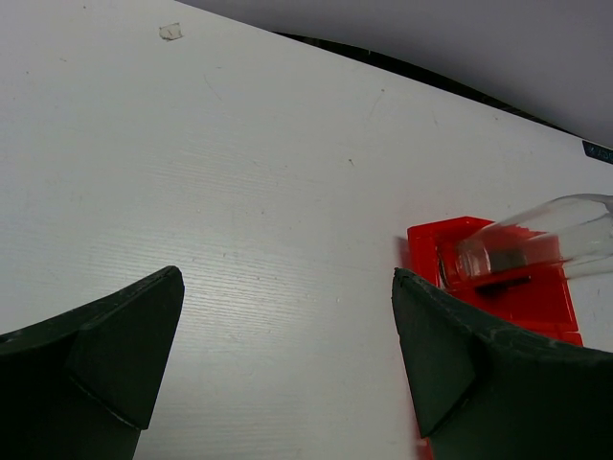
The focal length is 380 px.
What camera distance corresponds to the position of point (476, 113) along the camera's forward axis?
1.946 ft

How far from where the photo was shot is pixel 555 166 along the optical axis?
0.63 m

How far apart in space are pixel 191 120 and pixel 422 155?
1.025 ft

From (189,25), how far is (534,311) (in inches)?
21.52

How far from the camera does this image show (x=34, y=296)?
1.037 ft

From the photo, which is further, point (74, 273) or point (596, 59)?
point (596, 59)

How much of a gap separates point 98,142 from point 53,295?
6.10 inches

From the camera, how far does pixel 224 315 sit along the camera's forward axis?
36.7 cm

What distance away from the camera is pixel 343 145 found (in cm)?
48.1

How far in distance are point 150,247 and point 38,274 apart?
94 mm

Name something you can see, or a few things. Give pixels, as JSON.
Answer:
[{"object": "clear bottle", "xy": [536, 244]}]

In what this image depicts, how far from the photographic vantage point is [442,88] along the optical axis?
0.61 metres

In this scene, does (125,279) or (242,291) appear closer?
(125,279)

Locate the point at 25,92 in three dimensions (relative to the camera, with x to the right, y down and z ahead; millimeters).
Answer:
(-269, -138, 365)

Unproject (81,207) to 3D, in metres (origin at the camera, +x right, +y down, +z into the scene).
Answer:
(-0.205, -0.025, 0.351)

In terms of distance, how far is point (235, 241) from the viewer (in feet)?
1.29

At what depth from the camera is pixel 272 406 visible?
35.6cm

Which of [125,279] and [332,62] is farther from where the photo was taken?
[332,62]
